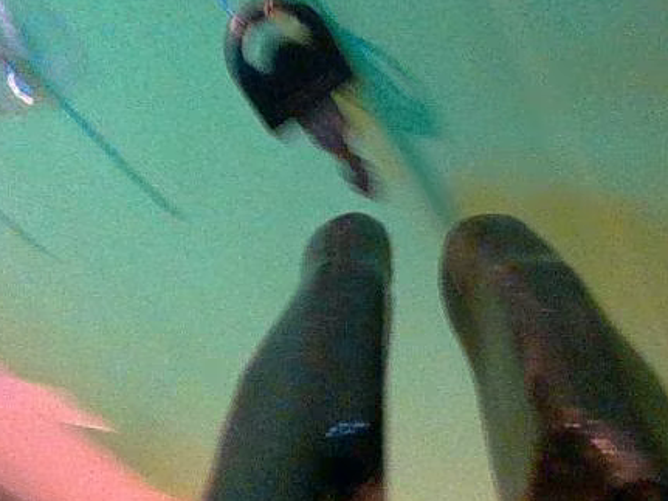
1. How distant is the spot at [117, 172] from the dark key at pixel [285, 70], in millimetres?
78 mm
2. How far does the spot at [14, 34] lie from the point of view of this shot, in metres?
0.149 m
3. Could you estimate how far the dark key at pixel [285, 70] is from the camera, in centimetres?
11.3 cm
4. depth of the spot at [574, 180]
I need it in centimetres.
10.6 cm
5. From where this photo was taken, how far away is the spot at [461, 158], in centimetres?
11.4 cm
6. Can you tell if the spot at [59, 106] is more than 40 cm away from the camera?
no
